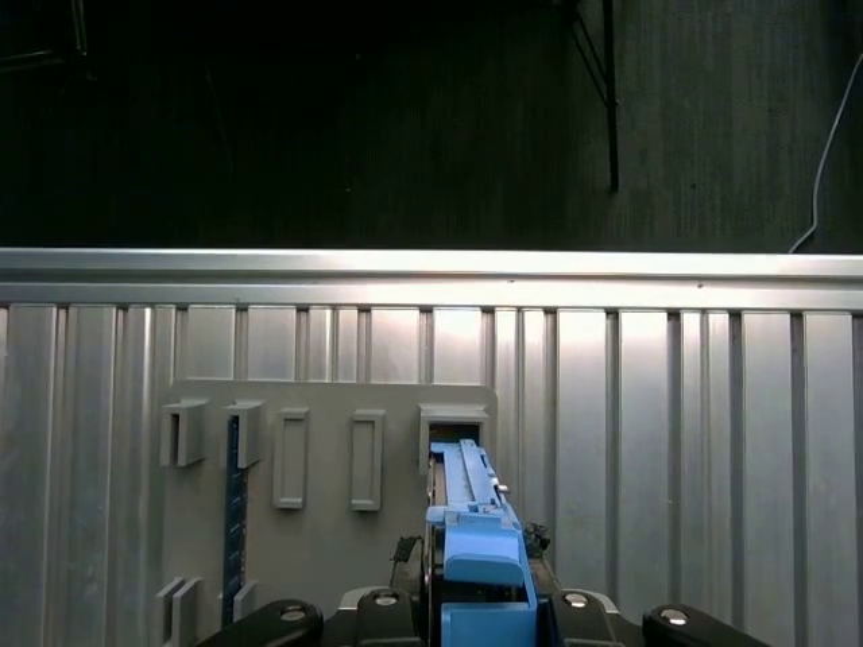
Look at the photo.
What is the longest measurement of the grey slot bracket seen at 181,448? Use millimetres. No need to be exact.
38
